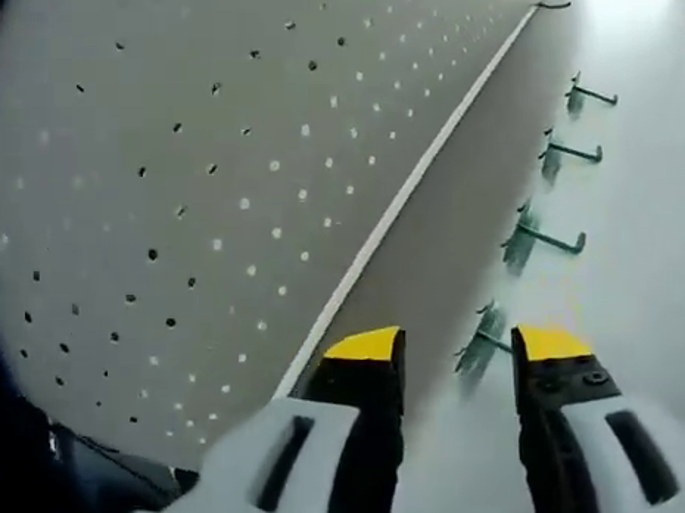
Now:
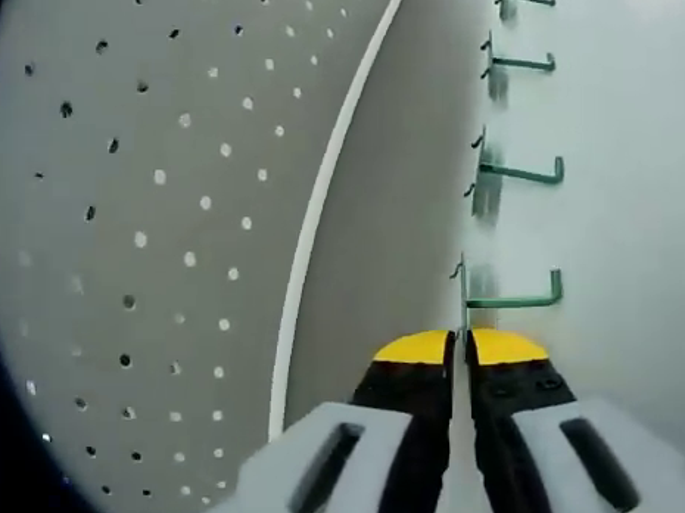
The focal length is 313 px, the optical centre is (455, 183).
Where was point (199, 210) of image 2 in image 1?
[290, 196]
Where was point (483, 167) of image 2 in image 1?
[522, 228]
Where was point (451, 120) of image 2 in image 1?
[507, 186]
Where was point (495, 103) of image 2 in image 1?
[545, 182]
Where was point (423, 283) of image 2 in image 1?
[449, 308]
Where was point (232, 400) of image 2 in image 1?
[252, 350]
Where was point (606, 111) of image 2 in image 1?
[635, 203]
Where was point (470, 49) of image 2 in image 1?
[536, 131]
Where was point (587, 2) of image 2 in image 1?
[645, 103]
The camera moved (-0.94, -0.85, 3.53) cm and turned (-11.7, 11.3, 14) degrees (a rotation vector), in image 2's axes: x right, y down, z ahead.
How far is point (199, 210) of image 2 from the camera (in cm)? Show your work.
Match in image 1: (290, 196)
Lens distortion: too large to triangulate
Depth by eye ≈ 9.9 cm
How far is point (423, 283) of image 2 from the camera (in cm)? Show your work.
Match in image 1: (449, 308)
Lens distortion: too large to triangulate
Depth by eye ≈ 14.2 cm
